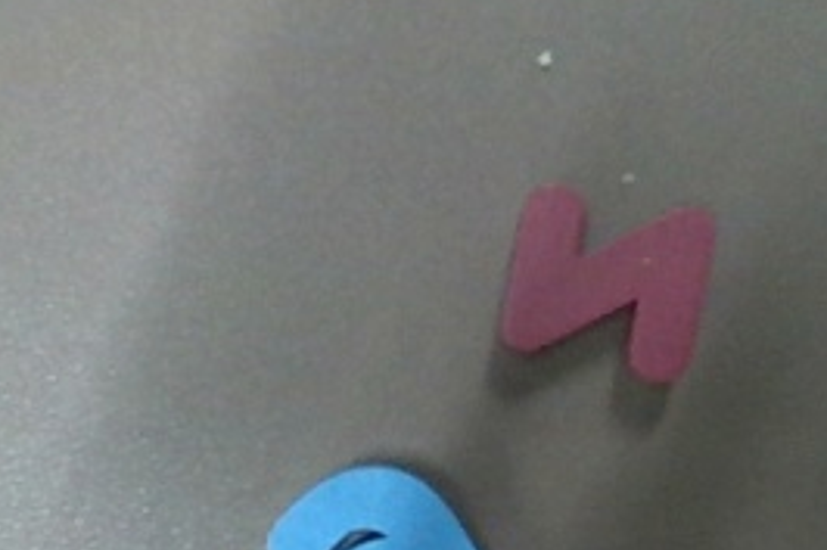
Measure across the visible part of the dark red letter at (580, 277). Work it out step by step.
True size ~ 2.5 cm
Edges: (512, 264), (704, 303)
Size in the image = sqrt((704 - 512)**2 + (303 - 264)**2) = 196 px
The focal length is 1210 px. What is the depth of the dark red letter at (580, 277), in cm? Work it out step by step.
Depth = focal length * true size / size in the image = 1210 * 2.5 / 196 = 15.4 cm
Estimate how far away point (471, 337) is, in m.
0.160
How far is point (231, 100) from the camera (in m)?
0.163
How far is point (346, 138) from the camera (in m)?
0.162
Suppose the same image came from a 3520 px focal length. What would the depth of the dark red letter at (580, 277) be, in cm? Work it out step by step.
Depth = focal length * true size / size in the image = 3520 * 2.5 / 196 = 44.9 cm
